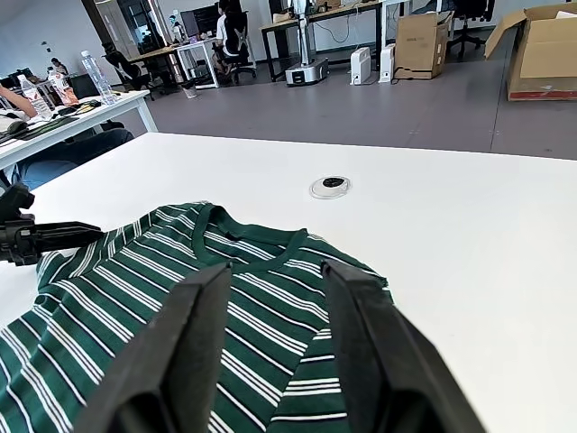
Camera-to-spot at (470, 190) range (inches)? Leave out the unit.
12.9
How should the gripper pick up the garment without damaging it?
Pinch the fabric gently and lift slowly.
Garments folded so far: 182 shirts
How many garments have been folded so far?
So far, 182 shirts have been folded.
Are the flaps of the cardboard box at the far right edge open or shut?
The flaps of that box are open.
Of the spot at (410, 293) and the collar at (257, 236), is the latter farther from the camera?
Yep.
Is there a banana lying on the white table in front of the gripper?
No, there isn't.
